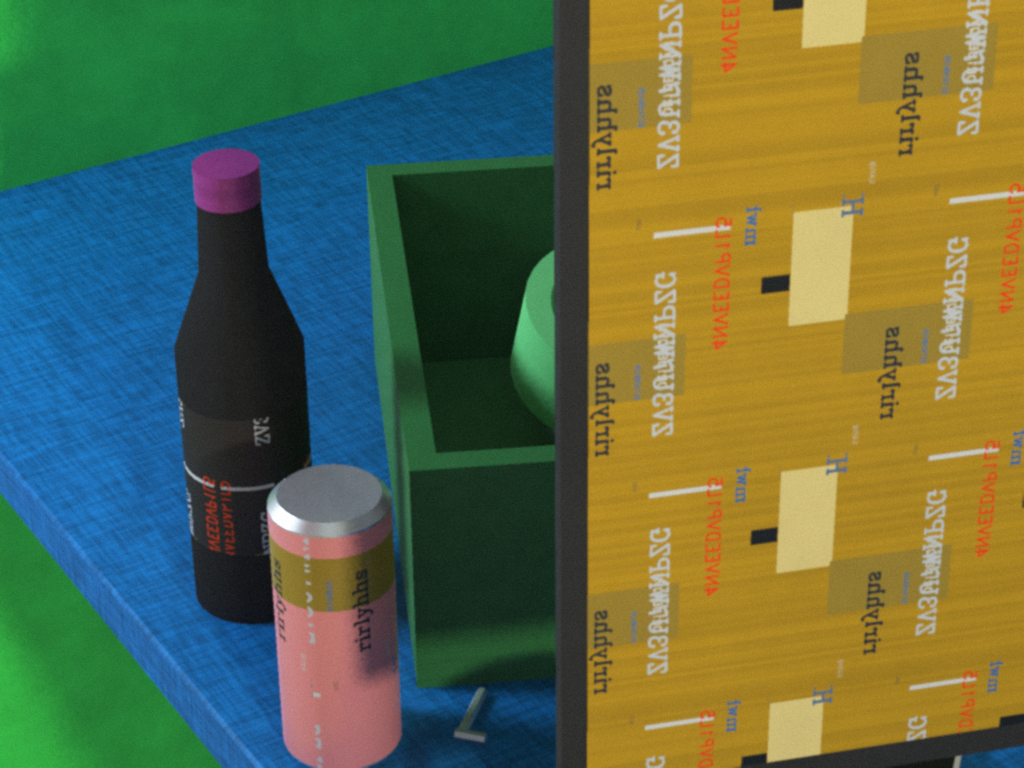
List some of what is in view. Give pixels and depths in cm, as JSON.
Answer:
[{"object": "bottle", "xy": [237, 392], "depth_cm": 121.7}]

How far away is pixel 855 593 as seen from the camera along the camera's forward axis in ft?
2.997

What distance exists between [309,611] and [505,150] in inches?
24.85

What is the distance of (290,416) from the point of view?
1.237 meters

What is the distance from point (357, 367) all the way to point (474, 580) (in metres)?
0.300

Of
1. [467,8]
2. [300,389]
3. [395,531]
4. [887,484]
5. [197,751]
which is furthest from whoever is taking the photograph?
[197,751]

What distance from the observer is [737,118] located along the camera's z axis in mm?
809

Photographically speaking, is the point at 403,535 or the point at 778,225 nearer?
the point at 778,225

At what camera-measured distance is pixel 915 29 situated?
2.647ft

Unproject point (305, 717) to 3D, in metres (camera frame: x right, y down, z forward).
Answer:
(-0.090, 0.146, 1.173)

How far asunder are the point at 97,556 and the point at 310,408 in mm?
168

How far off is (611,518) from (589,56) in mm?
165

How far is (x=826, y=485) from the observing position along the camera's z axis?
88.7cm

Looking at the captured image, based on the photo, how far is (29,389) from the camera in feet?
4.830

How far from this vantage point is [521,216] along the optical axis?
1.445m

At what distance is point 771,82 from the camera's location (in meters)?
0.805

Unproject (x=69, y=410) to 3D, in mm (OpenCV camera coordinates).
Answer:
(-240, 14, 1453)
